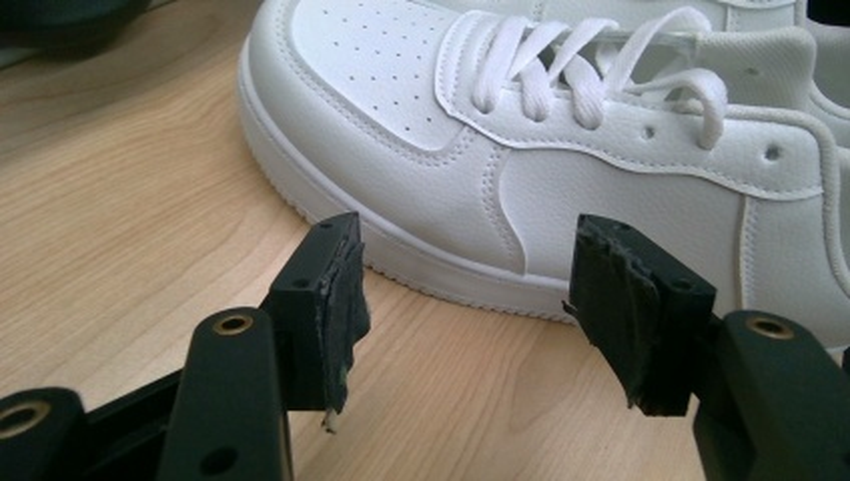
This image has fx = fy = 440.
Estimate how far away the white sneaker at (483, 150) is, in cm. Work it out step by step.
Physical size ≈ 19.3 cm
Endpoints: (246, 127), (838, 185)
Size in the image = sqrt((838 - 246)^2 + (185 - 127)^2) = 595 px
Depth = focal length * physical size / size in the image = 440 * 19.3 / 595 = 14.3 cm
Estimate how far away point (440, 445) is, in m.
0.151
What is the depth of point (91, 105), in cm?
17.4
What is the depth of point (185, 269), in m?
0.155
